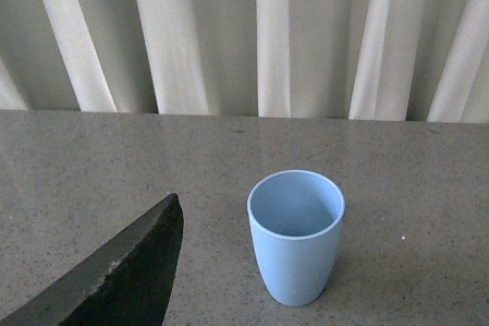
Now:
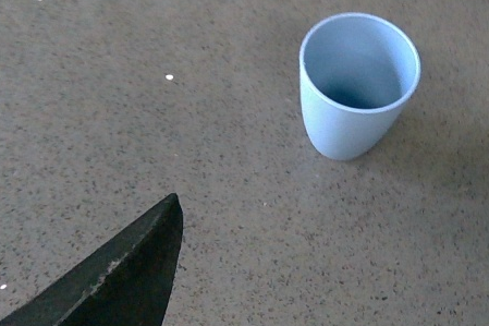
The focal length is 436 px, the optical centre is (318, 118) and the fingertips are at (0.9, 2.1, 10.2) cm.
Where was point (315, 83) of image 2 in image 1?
[262, 225]
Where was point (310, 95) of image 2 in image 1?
[260, 234]
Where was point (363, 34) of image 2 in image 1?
[295, 186]
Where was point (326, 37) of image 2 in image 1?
[266, 193]
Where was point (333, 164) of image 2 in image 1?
[294, 310]
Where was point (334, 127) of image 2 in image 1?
[286, 259]
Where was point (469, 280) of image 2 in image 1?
out of view
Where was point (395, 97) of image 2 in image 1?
[331, 223]
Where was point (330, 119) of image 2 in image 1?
[280, 253]
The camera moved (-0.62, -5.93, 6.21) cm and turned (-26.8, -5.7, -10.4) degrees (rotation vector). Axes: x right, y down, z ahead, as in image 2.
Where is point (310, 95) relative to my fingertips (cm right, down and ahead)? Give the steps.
Match in image 1: (260, 234)
Lens distortion: small
Without the rotation = (260, 234) rotated by (26.8, 5.7, 10.4) degrees = (304, 19)
Shift in y = 19 - 95 = -76 px
Pixels from centre = 19 - 118 = -99 px
Depth = (focal length * move down - pixels from centre * move ahead) / shift = (436 * (-5.93) - (-99) * 6.21) / (-76) = (-2585.48 - (-614.79)) / (-76) = -1970.69 / (-76) = 25.9 cm
Right of the camera = (x - centre x) * depth / focal length = (310 - 318) * 25.9 / 436 = -0.5 cm
Down from the camera = (y - centre y) * depth / focal length = (95 - 118) * 25.9 / 436 = -1.4 cm
From the fingertips = (right, down, depth) - fingertips = (-0.5, -1.4, 25.9) - (0.9, 2.1, 10.2) = (-1.4, -3.5, 15.7) cm
Between the fingers? no
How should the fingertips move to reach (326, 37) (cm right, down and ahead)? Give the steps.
Match in image 1: (266, 193)
Lens distortion: small
Without the rotation = (266, 193) rotated by (26.8, 5.7, 10.4) degrees = (315, -22)
Shift in y = -22 - 37 = -59 px
Pixels from centre = -22 - 118 = -140 px
Depth = (focal length * move down - pixels from centre * move ahead) / shift = (436 * (-5.93) - (-140) * 6.21) / (-59) = (-2585.48 - (-869.4)) / (-59) = -1716.08 / (-59) = 29.1 cm
Right of the camera = (x - centre x) * depth / focal length = (326 - 318) * 29.1 / 436 = 0.5 cm
Down from the camera = (y - centre y) * depth / focal length = (37 - 118) * 29.1 / 436 = -5.4 cm
From the fingertips = (right, down, depth) - fingertips = (0.5, -5.4, 29.1) - (0.9, 2.1, 10.2) = (-0.4, -7.5, 18.9) cm
Between the fingers? no
